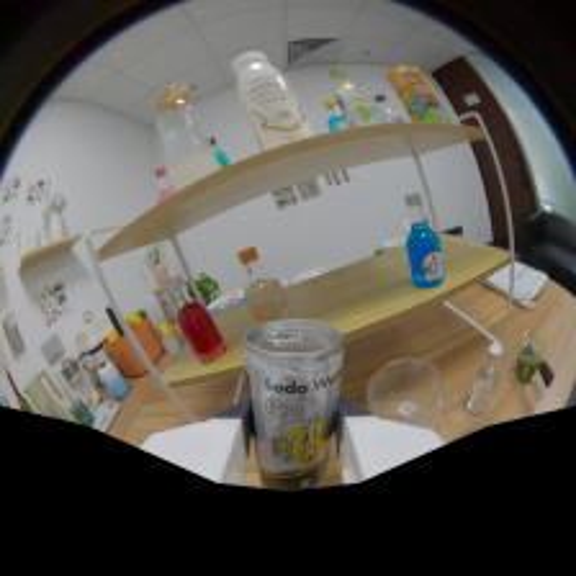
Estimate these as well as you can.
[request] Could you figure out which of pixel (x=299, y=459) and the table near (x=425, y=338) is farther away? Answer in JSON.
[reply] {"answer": "table near (x=425, y=338)"}
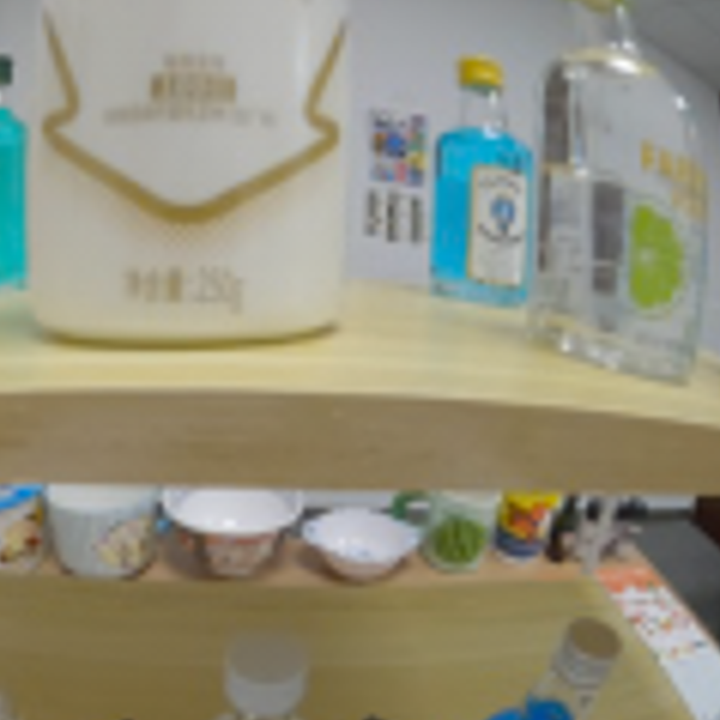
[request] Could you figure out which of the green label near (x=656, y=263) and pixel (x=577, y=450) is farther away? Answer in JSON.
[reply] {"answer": "green label near (x=656, y=263)"}
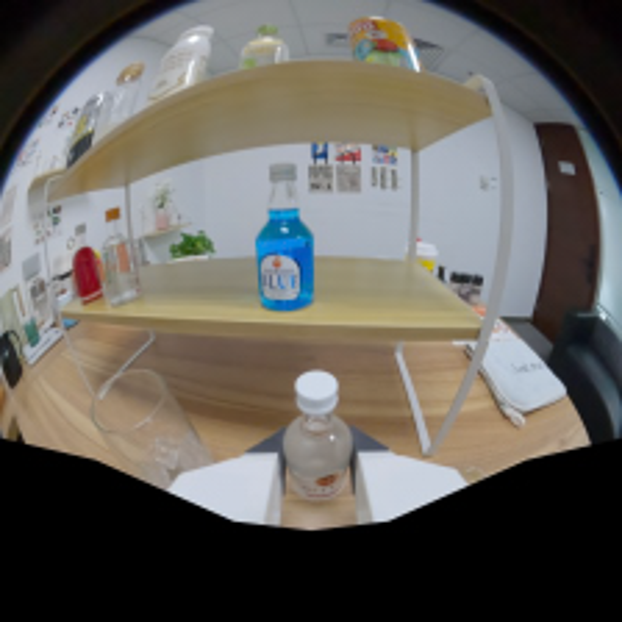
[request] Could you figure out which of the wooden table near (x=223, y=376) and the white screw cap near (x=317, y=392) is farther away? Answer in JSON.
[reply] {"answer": "wooden table"}
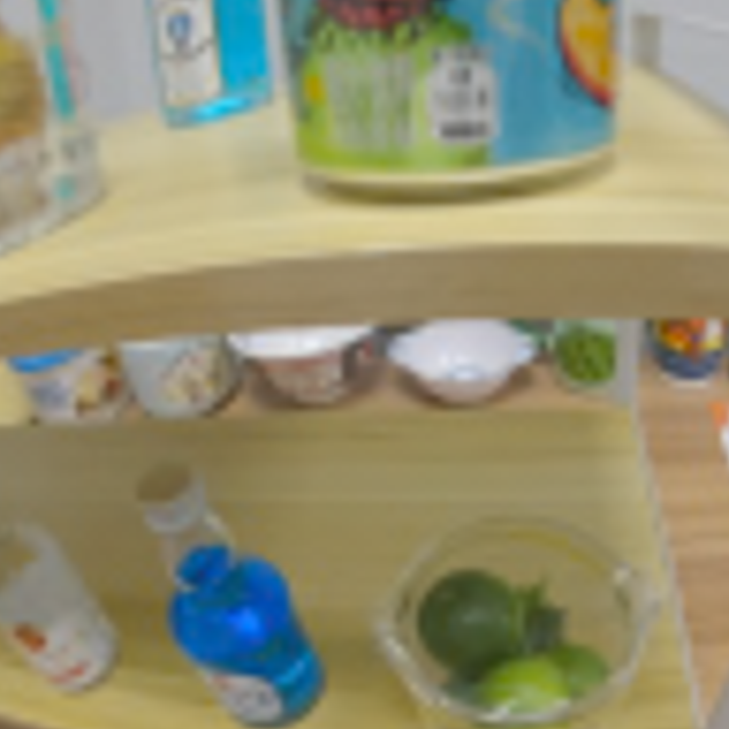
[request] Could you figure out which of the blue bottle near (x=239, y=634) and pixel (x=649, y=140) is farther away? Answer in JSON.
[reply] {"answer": "blue bottle near (x=239, y=634)"}
